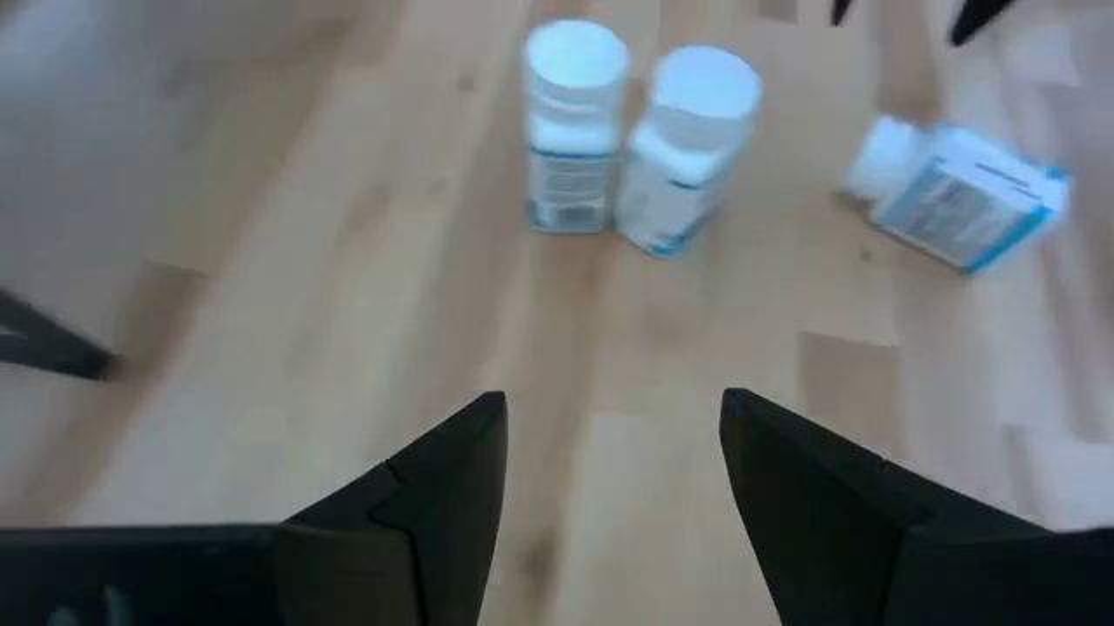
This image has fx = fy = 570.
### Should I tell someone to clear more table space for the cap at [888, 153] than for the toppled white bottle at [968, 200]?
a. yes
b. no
b

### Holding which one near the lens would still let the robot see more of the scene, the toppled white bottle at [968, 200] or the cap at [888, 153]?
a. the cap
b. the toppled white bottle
a

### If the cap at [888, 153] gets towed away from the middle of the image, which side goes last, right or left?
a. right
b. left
b

